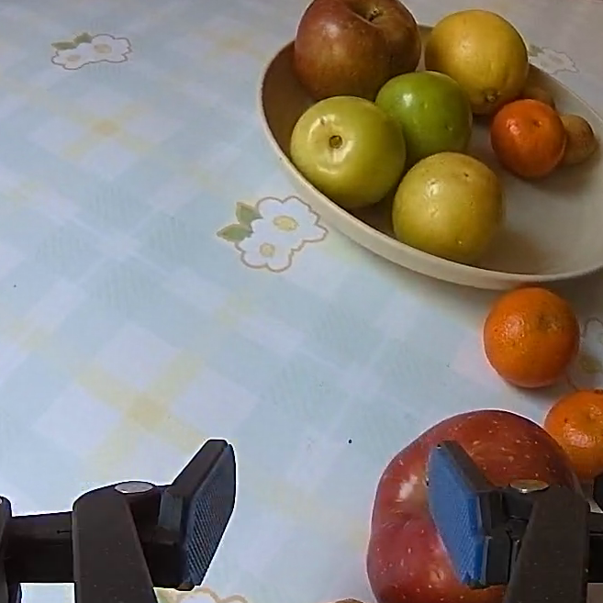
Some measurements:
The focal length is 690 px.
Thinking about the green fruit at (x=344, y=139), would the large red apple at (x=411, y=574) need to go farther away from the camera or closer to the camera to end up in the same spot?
Farther
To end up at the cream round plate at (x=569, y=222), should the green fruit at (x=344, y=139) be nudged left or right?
Right
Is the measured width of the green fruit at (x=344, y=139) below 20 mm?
No
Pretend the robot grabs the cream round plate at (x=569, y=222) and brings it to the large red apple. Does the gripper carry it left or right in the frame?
Left
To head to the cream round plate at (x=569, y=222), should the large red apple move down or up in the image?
Up
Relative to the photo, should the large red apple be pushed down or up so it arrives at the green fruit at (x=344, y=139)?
Up
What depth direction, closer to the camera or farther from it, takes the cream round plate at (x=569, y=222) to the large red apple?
Closer
